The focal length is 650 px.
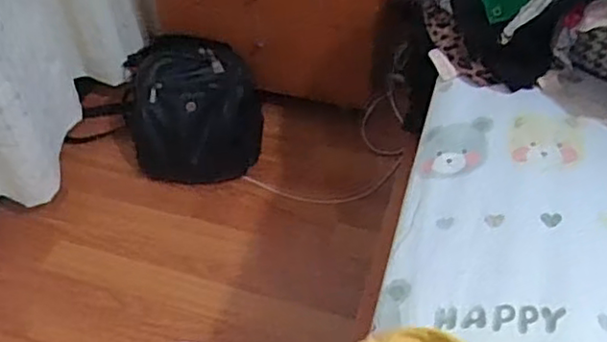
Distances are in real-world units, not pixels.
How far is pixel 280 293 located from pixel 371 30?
1.876ft

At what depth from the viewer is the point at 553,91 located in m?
0.822

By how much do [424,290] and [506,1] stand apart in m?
0.451

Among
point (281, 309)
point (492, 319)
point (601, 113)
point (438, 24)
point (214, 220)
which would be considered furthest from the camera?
point (214, 220)

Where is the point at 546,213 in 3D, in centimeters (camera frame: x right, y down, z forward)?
(26.2, 4.6, 69.6)

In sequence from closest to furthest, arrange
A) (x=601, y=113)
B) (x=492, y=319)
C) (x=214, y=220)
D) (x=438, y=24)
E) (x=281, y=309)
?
(x=492, y=319) < (x=601, y=113) < (x=438, y=24) < (x=281, y=309) < (x=214, y=220)

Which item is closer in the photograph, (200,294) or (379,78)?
(200,294)

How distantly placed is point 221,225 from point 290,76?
38.4 centimetres

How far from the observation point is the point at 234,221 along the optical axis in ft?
4.406

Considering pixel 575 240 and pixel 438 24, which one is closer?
pixel 575 240

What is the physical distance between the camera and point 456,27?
932mm

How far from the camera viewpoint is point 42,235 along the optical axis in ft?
4.207

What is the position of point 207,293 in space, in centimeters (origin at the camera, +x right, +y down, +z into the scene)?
(-18.0, 23.1, 121.9)

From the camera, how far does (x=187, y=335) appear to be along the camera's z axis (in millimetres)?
1160

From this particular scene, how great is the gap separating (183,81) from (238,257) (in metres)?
0.374

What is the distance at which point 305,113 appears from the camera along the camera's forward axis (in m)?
1.541

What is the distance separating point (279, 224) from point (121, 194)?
1.137 ft

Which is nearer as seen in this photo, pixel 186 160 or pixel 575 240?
pixel 575 240

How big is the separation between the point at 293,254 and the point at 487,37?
578mm

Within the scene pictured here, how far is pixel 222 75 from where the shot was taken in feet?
4.320

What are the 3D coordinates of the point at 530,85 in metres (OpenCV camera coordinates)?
(0.291, -0.110, 0.828)

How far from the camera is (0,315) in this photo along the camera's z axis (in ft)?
3.793

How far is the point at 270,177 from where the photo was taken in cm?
141.4
